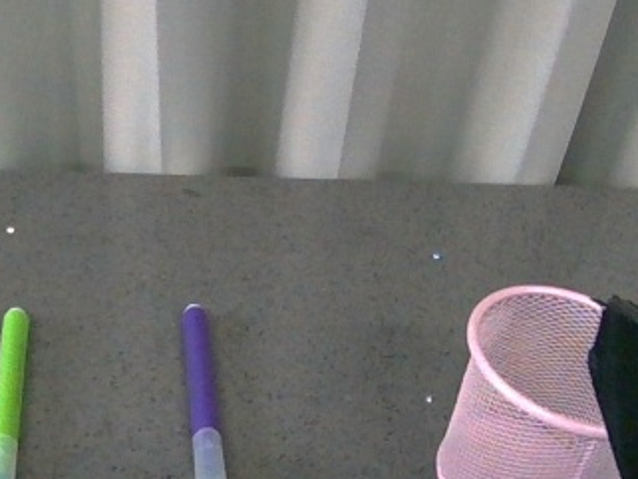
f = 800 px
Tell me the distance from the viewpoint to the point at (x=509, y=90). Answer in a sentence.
It's about 655 mm away.
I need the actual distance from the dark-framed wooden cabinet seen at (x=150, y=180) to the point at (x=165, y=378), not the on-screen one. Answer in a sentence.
I can't answer that: there isn't a dark-framed wooden cabinet in the photo.
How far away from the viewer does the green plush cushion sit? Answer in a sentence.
I can't see the green plush cushion here.
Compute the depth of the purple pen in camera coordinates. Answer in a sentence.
I'd estimate 446 mm.
